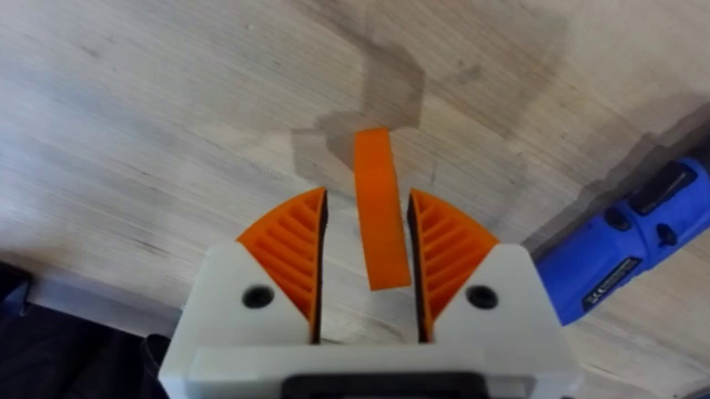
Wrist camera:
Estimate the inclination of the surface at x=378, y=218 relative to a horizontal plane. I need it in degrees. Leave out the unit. 45
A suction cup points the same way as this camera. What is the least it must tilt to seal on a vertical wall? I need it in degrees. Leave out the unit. 54
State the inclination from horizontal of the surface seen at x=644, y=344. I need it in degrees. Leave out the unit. 0
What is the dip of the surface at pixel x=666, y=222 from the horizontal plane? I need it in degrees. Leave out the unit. 24
